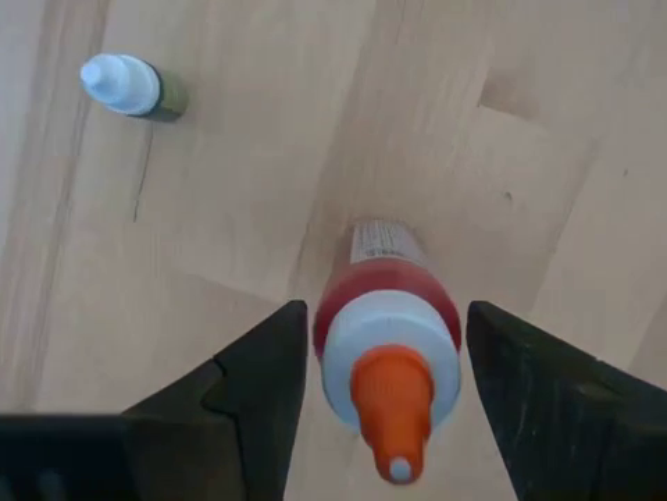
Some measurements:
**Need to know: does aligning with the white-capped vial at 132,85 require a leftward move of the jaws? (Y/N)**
Y

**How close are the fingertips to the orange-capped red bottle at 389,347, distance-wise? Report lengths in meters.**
approx. 0.029 meters

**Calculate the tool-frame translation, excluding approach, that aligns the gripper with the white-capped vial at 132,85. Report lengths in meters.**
left 0.072 meters and up 0.054 meters

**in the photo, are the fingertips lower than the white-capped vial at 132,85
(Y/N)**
Y

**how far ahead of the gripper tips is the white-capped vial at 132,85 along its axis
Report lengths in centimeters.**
approx. 4.6 centimeters

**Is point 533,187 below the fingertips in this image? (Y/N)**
N

